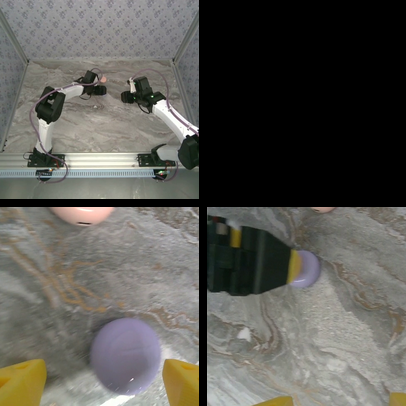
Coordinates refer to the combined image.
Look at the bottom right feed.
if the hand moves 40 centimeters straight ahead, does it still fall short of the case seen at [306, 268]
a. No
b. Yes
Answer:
a
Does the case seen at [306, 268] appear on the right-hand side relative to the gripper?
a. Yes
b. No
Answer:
b
